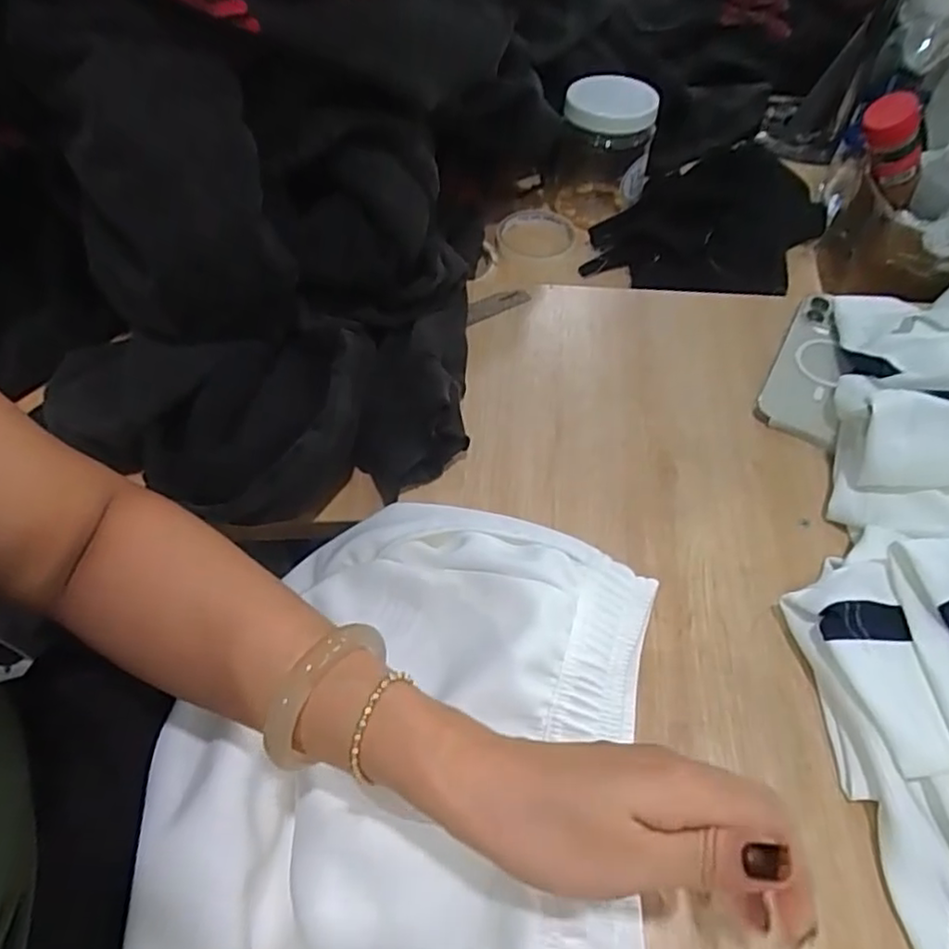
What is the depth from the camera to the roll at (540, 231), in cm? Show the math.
Opposite edges: (497, 227), (574, 240)
Real size across the view ≈ 8.4 cm
Size in the image = sqrt((574 - 497)^2 + (240 - 227)^2) = 78 px
Focal length ≈ 660 px
Distance = focal length * real size / size in the image = 660 * 8.4 / 78 = 71.1 cm
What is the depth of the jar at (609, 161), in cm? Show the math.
Opposite edges: (620, 74), (584, 229)
Real size across the view ≈ 17.0 cm
Size in the image = sqrt((620 - 584)^2 + (229 - 74)^2) = 159 px
Distance = focal length * real size / size in the image = 660 * 17.0 / 159 = 70.6 cm
